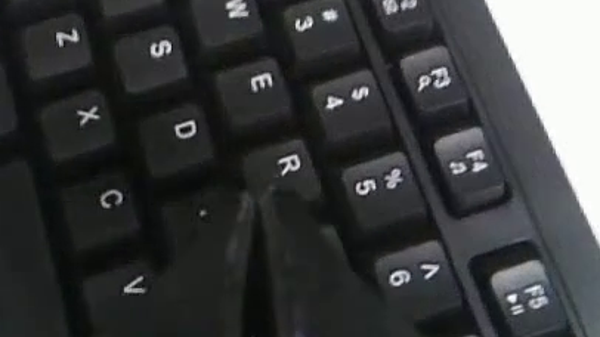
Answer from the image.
<question>Along the gripper's pointing direction, would the keyboard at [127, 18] lie beyond a 2 centimeters advance? Answer yes or no.</question>
<answer>yes</answer>
<question>Is the keyboard leftward or rightward of the gripper?</question>
<answer>left</answer>
